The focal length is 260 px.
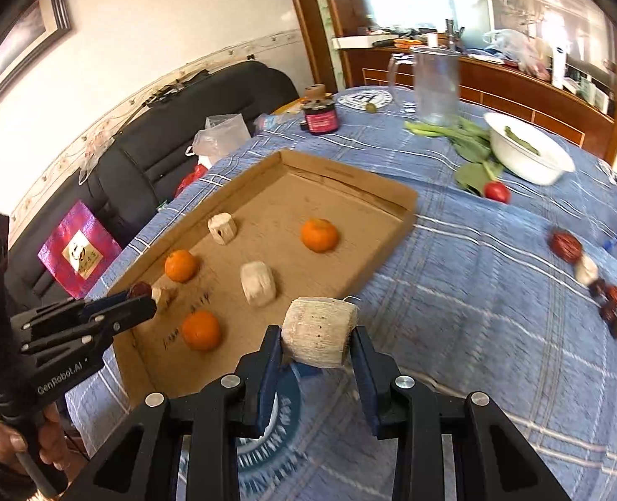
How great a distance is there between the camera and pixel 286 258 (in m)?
0.248

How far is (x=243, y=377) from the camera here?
79mm

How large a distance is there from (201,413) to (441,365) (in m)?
0.162

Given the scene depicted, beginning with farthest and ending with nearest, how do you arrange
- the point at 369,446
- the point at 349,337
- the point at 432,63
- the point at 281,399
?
the point at 432,63
the point at 281,399
the point at 369,446
the point at 349,337

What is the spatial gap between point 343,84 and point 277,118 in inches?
24.61

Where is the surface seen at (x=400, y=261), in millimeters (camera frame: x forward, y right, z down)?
(219, 83, 9)

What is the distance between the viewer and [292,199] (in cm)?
30.8

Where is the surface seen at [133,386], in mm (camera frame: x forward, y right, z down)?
(158, -151, 113)

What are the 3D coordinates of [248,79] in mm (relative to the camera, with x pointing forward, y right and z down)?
(1034, -298, -846)

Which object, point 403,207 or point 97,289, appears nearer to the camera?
point 403,207

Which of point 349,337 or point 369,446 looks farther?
point 369,446

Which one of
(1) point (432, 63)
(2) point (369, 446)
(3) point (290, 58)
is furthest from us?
(3) point (290, 58)

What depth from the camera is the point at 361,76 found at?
1014mm

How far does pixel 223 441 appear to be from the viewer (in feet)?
0.161

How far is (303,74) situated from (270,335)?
1.621 metres

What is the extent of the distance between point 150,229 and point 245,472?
34.3 centimetres

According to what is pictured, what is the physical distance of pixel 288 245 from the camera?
0.848 feet

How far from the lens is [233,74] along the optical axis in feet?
3.277

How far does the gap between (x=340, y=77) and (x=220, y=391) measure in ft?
5.280

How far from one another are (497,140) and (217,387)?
383 millimetres

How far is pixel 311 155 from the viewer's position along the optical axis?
296 mm

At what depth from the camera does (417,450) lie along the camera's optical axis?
44 millimetres

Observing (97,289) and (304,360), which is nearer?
(304,360)
